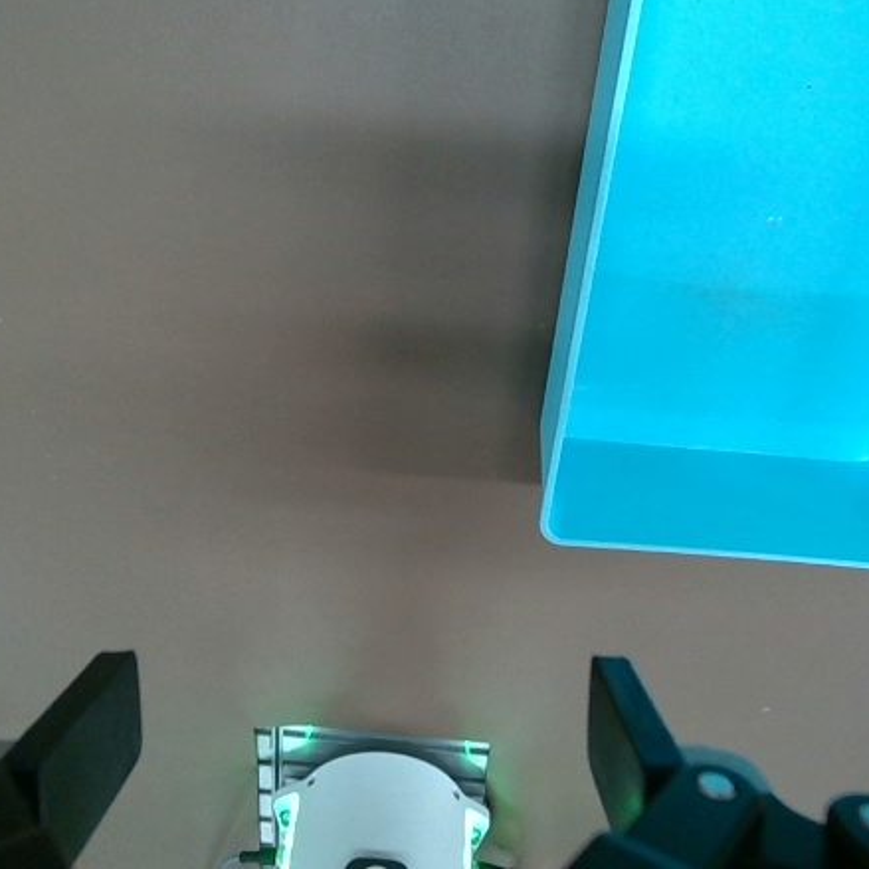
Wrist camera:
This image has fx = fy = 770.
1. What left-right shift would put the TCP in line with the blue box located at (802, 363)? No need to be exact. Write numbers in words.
twenty-five centimetres to the right
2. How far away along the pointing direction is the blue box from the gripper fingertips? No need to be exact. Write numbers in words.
thirty-one centimetres
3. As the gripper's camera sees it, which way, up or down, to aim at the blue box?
up
